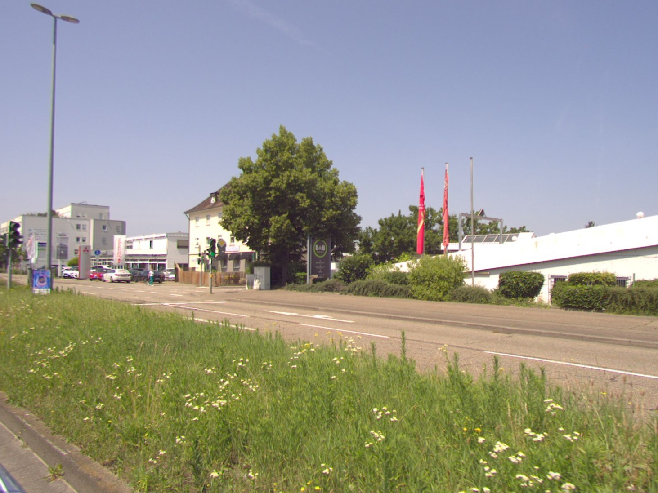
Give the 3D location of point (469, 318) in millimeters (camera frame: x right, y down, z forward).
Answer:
(4360, 2184, 13710)

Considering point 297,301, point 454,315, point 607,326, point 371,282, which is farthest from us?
point 371,282

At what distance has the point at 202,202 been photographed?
65513mm

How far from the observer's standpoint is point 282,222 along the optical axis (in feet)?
91.1

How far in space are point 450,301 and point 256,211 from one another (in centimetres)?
1452

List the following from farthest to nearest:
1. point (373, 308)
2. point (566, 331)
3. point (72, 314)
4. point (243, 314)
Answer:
1. point (373, 308)
2. point (243, 314)
3. point (566, 331)
4. point (72, 314)

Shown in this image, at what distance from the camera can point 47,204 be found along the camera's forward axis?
16364 mm

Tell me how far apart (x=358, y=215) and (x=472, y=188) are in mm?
9502

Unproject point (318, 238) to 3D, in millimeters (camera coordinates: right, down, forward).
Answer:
(-665, -488, 28261)

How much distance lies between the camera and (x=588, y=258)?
23698 millimetres

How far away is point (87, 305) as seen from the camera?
11.8 metres

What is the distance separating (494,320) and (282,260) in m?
18.9

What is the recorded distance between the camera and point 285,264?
1224 inches

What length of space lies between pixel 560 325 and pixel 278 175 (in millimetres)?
20591

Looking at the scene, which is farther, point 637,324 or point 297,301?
point 297,301

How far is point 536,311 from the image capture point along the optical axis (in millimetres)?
15308

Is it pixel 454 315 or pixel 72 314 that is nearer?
pixel 72 314

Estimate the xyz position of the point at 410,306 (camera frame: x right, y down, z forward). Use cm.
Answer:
(328, 233, 1780)

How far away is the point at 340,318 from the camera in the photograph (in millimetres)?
14808

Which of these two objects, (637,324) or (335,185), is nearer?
(637,324)

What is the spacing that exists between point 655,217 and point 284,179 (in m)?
19.8

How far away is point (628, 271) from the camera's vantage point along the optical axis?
22254 mm

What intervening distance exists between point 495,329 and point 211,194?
179ft
